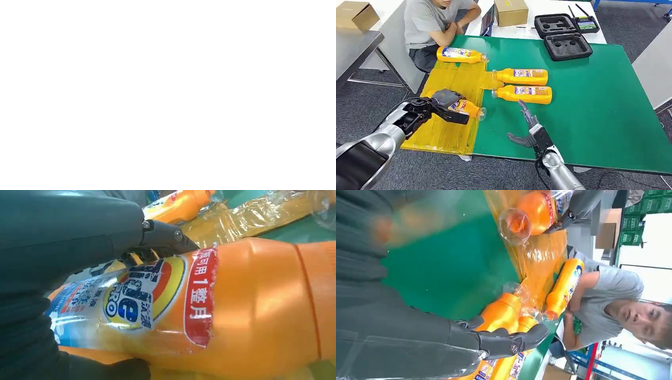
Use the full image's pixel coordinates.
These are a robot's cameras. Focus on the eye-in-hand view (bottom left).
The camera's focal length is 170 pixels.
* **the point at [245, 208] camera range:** 27 centimeters.
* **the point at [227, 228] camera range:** 26 centimeters.
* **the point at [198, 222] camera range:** 34 centimeters.
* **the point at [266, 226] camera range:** 22 centimeters.
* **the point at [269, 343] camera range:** 8 centimeters.
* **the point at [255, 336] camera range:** 8 centimeters.
